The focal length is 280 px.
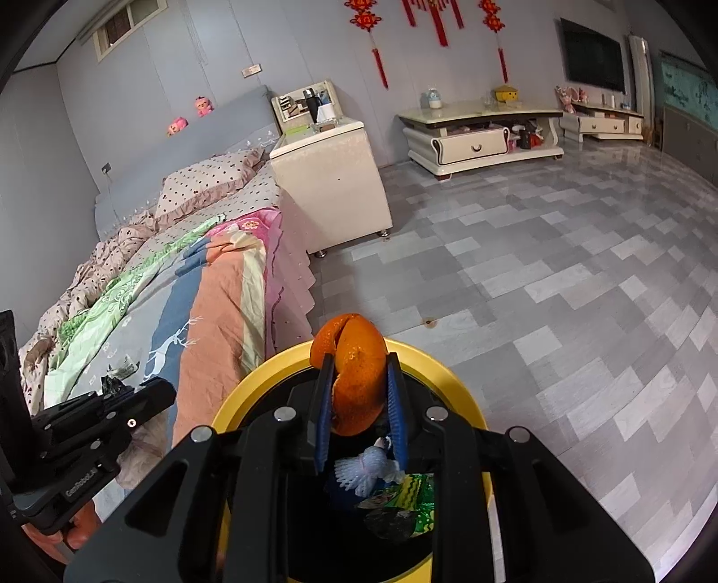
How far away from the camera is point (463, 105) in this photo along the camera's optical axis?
71.64 inches

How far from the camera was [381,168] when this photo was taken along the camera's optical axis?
2247 mm

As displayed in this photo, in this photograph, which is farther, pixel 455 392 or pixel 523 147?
pixel 523 147

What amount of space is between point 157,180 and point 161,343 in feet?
6.450

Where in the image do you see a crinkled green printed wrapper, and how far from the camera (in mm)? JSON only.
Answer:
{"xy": [413, 498], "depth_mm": 218}

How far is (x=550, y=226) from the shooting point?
114.3 centimetres

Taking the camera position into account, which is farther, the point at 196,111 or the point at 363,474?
the point at 196,111

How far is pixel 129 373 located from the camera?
40.9 cm

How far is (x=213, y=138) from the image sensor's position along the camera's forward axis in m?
1.595

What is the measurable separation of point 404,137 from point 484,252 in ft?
5.110

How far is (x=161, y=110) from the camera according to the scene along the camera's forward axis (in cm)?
151.3

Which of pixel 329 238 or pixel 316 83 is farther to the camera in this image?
pixel 316 83

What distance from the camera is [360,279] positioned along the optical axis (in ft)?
4.043

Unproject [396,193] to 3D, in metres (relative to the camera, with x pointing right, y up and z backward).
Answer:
(0.249, 0.671, -1.795)

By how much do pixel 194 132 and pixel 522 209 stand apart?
2.333 m

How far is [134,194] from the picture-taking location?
1625 mm

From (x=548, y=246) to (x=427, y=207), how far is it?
741 mm

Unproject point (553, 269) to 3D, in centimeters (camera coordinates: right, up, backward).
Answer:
(80.8, 9.1, -94.4)
